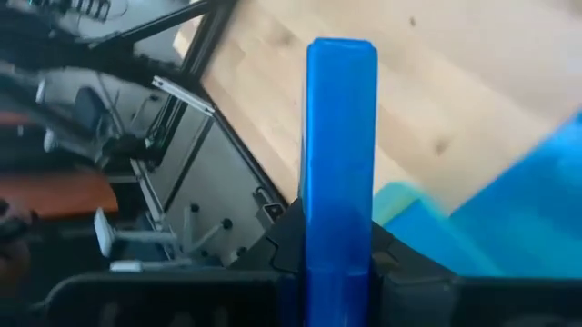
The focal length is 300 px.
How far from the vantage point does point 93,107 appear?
2.295 m

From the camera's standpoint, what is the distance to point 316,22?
20.07 inches

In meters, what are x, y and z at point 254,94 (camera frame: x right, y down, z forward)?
(-0.072, -0.139, 0.608)

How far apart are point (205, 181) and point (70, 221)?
1048mm

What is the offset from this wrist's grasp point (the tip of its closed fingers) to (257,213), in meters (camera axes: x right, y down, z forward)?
(-0.065, 0.070, 0.401)

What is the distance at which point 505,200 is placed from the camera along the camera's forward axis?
12.88 inches

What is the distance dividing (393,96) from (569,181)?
0.705ft

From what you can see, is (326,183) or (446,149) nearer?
(326,183)

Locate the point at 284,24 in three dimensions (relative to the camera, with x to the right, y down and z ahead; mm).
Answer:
(-10, -260, 557)

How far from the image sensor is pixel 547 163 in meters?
0.304

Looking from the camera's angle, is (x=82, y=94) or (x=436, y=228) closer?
(x=436, y=228)

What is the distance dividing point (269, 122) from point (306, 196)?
1.699 ft

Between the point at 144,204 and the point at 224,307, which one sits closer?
the point at 224,307

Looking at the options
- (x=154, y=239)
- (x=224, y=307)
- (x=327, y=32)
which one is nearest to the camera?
(x=224, y=307)

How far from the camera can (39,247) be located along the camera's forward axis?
1880 millimetres

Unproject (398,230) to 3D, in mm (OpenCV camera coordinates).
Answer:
(147, 91, 398)

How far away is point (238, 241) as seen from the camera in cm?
178.7

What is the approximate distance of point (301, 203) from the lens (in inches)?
3.77

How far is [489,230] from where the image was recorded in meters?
0.336

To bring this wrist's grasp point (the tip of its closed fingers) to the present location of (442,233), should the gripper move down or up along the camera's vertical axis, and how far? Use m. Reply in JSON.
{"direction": "down", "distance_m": 0.070}

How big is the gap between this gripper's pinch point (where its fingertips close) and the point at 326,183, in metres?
0.045

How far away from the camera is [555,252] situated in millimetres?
299

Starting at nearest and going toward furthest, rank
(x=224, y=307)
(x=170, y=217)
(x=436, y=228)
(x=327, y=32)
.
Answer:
(x=224, y=307) → (x=436, y=228) → (x=327, y=32) → (x=170, y=217)

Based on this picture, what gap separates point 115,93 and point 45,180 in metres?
0.927

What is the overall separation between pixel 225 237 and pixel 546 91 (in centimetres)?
178.0

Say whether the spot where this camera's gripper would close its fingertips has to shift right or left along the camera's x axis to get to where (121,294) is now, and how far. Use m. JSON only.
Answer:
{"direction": "left", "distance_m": 0.030}

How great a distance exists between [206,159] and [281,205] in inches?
61.19
